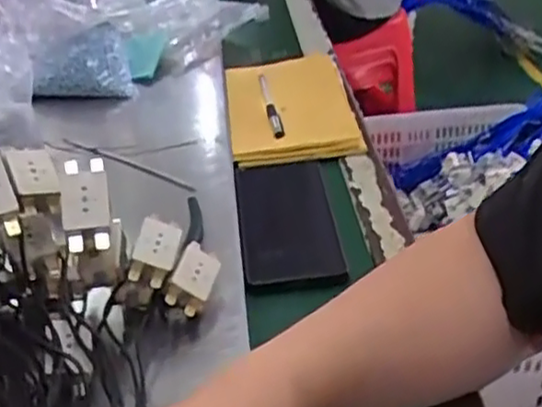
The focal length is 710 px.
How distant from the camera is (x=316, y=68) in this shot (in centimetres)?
88.4

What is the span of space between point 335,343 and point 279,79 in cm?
50.9

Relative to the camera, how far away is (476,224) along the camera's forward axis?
1.474ft

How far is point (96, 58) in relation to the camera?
80.5 cm

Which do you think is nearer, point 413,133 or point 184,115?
point 184,115

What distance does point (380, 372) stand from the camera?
381mm

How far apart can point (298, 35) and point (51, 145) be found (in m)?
0.412

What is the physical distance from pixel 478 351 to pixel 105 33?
59.5 cm

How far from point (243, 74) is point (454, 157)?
1.780ft

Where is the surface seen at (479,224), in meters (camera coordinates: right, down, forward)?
(0.131, 0.013, 0.443)

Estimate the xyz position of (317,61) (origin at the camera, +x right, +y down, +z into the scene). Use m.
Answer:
(0.059, -0.180, 0.897)

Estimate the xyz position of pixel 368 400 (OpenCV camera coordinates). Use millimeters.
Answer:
(52, 105, 378)

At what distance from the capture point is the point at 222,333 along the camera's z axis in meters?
0.480

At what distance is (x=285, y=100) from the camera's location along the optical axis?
0.804 metres

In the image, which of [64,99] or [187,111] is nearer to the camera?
[64,99]

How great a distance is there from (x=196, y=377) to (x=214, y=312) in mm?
53

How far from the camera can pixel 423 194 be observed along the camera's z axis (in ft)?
4.043

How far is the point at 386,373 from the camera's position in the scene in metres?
0.383

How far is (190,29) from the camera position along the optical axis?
2.967 ft

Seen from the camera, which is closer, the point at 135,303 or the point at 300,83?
the point at 135,303

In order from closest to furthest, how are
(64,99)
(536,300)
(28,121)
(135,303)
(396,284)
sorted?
(536,300)
(396,284)
(135,303)
(28,121)
(64,99)

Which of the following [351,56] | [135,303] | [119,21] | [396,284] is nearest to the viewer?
[396,284]

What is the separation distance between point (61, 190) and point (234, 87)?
0.423 meters
